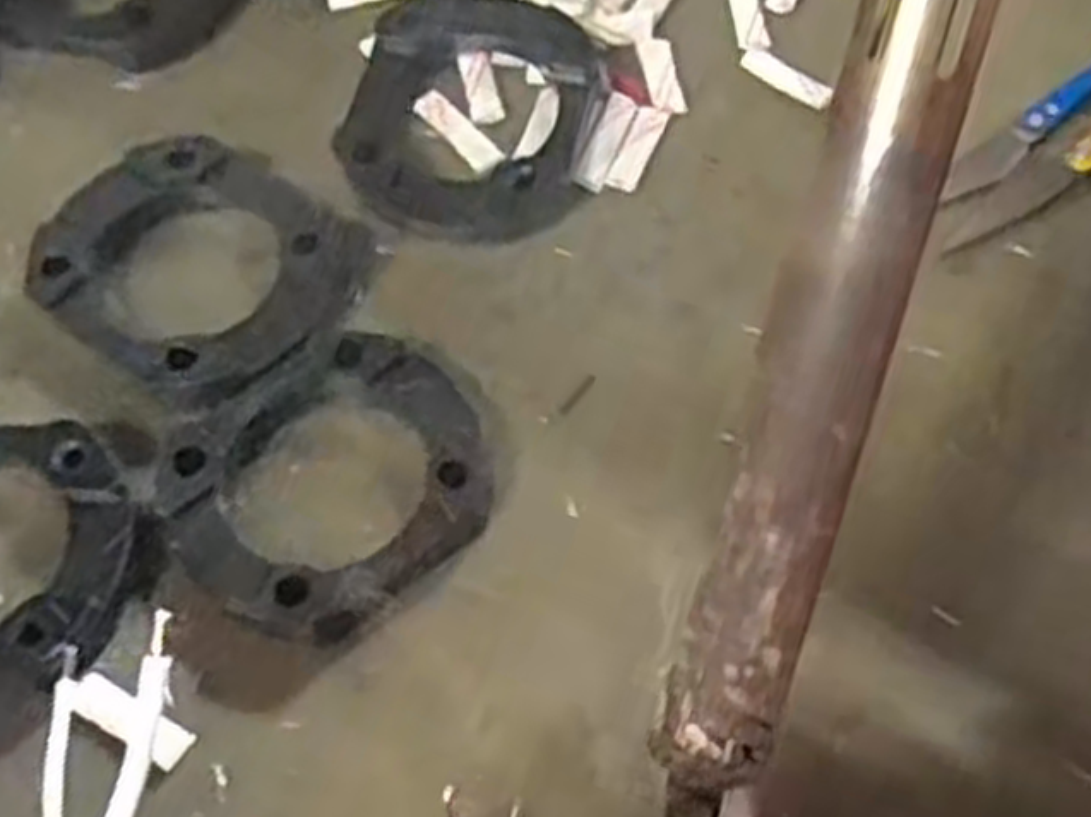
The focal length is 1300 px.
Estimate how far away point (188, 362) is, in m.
0.256
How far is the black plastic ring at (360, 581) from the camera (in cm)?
24.1
